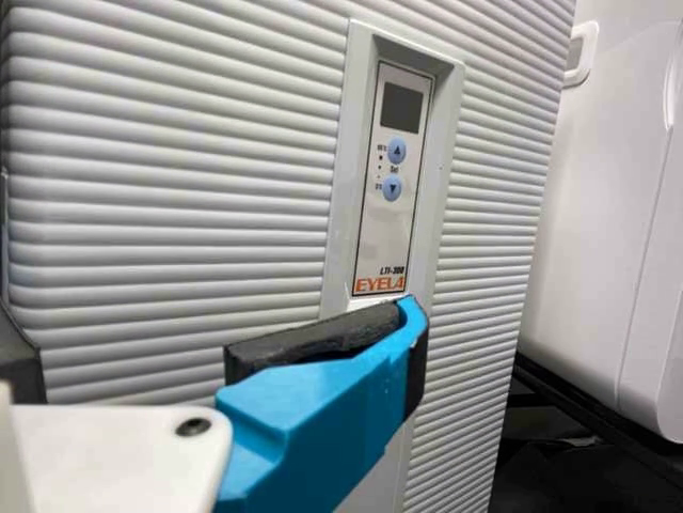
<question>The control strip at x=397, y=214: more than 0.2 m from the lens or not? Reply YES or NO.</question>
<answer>YES.</answer>
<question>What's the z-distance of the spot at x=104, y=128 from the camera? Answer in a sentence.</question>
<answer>The scene depth at the spot at x=104, y=128 is 0.159 m.</answer>
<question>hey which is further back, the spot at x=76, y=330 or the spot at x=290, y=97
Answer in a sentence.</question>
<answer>Comparing the spot at x=290, y=97 and the spot at x=76, y=330, the more distant object is the spot at x=290, y=97.</answer>
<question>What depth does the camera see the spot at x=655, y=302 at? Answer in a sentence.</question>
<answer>The spot at x=655, y=302 has a depth from the camera of 0.299 m.</answer>
